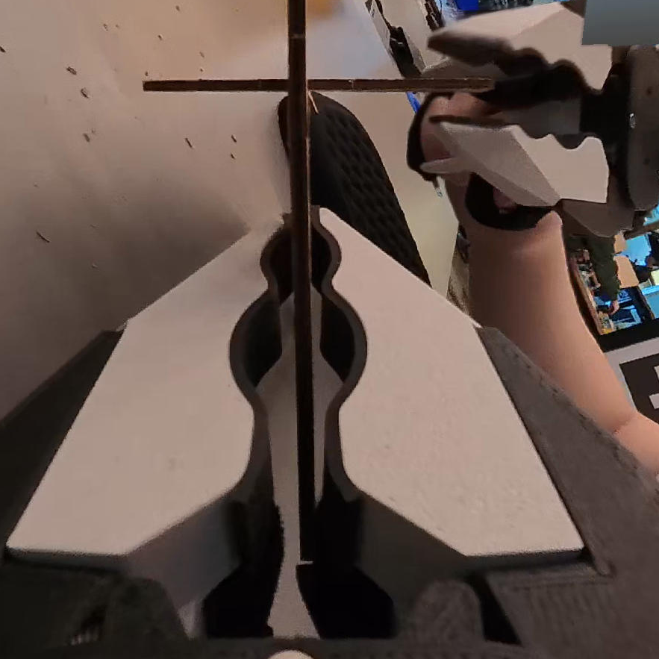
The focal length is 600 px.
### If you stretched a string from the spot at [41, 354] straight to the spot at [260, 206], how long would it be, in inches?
5.9

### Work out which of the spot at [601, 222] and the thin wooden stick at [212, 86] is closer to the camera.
thin wooden stick at [212, 86]

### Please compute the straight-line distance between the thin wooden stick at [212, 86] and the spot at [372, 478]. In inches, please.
6.0

